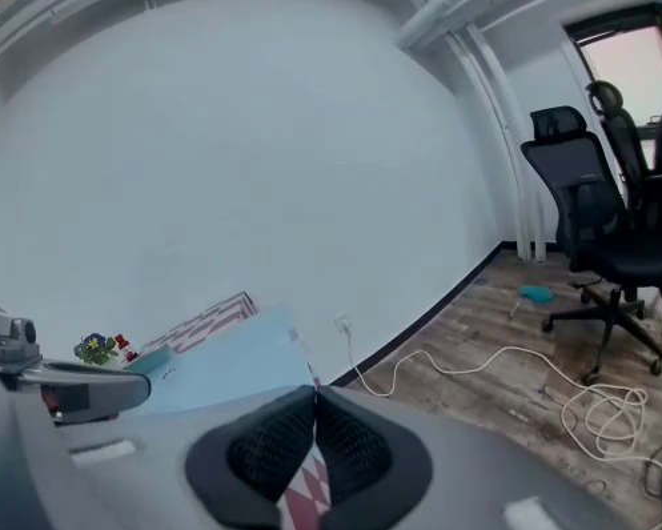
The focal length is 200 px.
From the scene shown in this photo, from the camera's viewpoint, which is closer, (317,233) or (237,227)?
(237,227)

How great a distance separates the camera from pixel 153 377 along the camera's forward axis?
0.899 ft

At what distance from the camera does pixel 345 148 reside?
38.21 inches

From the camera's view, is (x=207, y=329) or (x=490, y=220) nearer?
(x=207, y=329)

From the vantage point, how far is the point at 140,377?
10.9cm

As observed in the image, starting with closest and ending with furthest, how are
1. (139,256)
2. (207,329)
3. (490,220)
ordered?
(207,329)
(139,256)
(490,220)

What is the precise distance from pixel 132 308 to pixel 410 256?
4.652 ft

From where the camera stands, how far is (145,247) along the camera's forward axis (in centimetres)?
62.1

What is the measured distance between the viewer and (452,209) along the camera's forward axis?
4.378 feet

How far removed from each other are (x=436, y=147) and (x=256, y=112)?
1.172 metres

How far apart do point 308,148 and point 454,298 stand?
54.69 inches

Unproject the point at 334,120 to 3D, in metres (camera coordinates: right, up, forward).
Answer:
(0.029, 0.747, 0.944)

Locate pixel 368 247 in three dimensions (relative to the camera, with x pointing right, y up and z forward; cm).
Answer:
(19.2, 9.4, 103.9)

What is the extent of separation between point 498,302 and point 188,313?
1776mm

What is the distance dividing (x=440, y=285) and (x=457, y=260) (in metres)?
0.268

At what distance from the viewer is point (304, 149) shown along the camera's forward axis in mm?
884

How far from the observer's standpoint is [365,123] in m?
1.019

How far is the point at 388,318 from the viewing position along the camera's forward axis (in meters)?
1.117

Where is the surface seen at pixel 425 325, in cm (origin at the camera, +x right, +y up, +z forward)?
(64.2, -39.6, 126.0)

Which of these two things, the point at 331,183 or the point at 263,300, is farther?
the point at 331,183

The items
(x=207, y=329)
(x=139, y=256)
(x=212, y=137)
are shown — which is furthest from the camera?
(x=212, y=137)

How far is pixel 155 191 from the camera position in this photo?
2.065 ft

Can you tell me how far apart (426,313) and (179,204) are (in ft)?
4.863
